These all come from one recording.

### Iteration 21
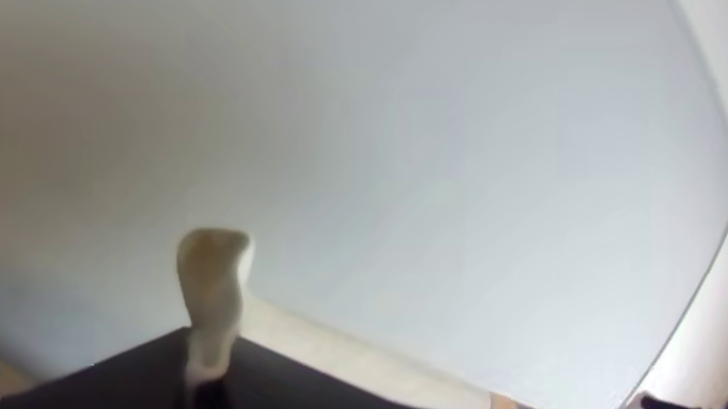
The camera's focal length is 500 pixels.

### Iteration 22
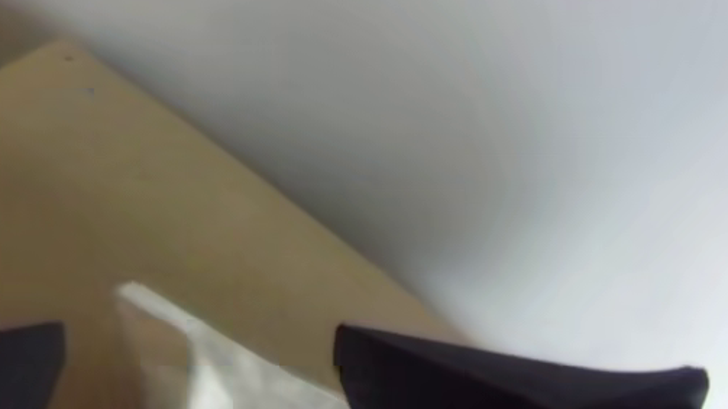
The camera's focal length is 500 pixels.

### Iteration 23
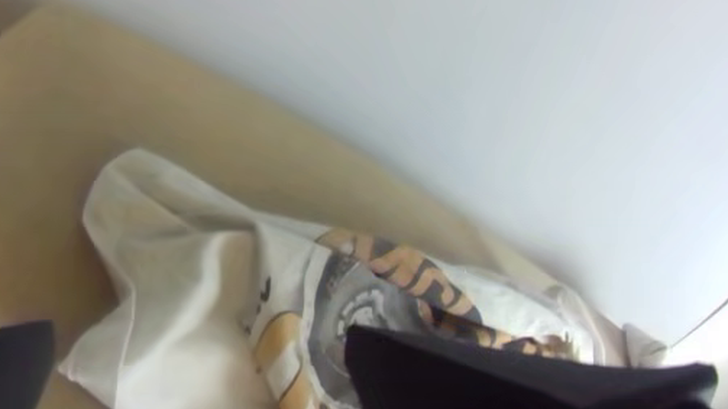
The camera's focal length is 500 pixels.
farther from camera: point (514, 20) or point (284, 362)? point (514, 20)
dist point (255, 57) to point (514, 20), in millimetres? 366
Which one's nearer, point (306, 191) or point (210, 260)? point (210, 260)
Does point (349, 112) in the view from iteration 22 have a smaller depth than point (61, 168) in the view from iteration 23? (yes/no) No.
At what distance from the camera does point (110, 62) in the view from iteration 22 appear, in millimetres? 506
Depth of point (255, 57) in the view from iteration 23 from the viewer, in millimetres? 660
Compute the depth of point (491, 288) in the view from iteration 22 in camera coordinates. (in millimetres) 642
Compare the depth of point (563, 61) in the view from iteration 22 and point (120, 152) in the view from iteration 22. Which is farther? point (563, 61) in the view from iteration 22
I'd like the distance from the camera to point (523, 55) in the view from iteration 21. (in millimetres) 760
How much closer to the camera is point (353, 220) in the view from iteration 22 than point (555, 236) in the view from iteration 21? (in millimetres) 269
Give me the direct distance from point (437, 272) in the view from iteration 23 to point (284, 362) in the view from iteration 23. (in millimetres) 199
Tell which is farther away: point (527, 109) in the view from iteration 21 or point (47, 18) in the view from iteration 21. point (527, 109) in the view from iteration 21
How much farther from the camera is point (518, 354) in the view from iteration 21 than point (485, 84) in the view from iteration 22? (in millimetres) 398
